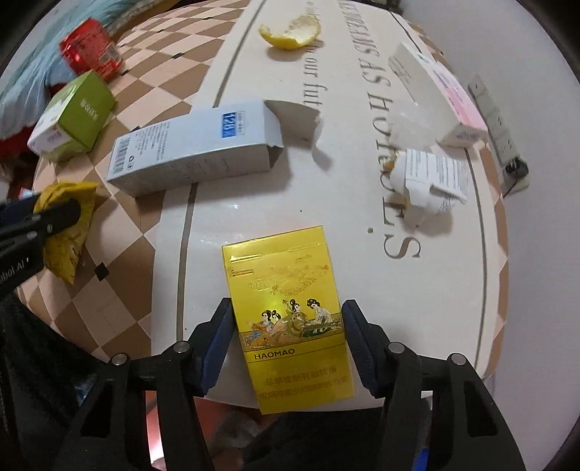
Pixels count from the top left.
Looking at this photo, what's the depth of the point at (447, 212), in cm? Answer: 13.0 cm.
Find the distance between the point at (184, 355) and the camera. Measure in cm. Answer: 6.6 cm.
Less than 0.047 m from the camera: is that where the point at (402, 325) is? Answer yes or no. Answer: No.
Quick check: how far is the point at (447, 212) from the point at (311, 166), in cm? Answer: 10.3 cm.
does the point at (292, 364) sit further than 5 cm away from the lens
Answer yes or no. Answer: Yes.
